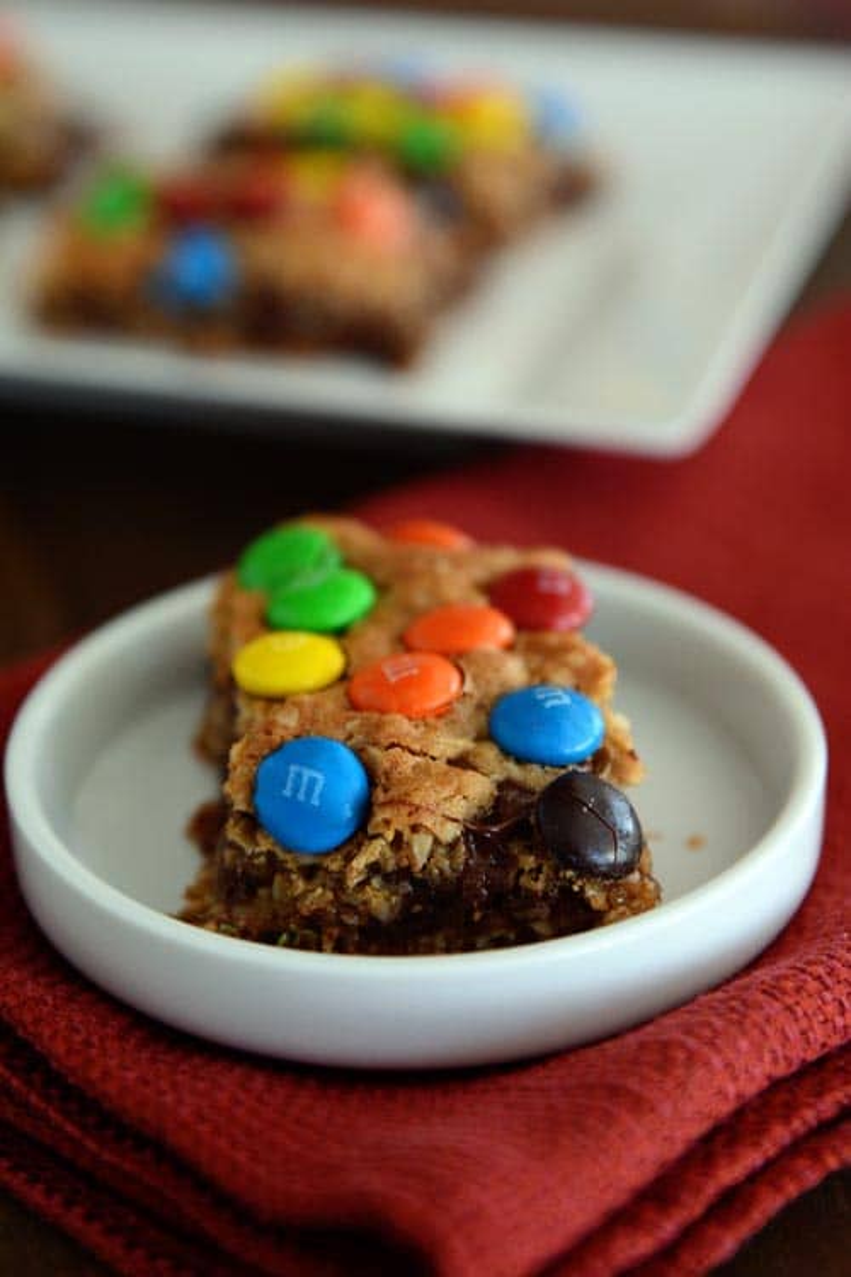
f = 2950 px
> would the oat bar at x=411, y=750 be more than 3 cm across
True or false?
True.
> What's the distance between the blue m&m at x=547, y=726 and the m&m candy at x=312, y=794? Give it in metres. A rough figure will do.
~0.03 m.
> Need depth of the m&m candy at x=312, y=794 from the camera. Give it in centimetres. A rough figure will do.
~34 cm.
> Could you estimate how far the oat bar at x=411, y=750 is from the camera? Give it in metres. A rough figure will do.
~0.35 m.
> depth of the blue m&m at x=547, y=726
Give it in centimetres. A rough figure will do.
~35 cm.
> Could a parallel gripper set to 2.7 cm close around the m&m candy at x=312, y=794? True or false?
True.
